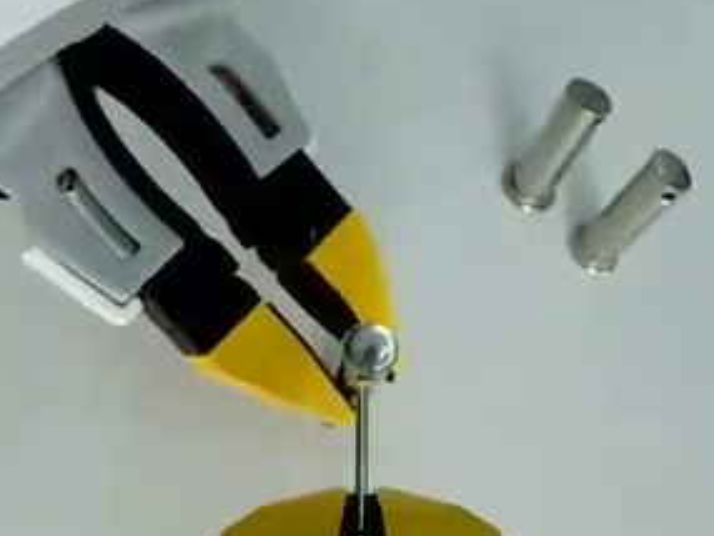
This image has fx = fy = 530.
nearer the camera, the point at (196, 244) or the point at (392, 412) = point at (196, 244)
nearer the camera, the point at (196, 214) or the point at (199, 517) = point at (199, 517)
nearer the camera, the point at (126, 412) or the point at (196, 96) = point at (196, 96)
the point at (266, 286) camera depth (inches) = 7.6
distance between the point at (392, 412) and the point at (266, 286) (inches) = 2.5
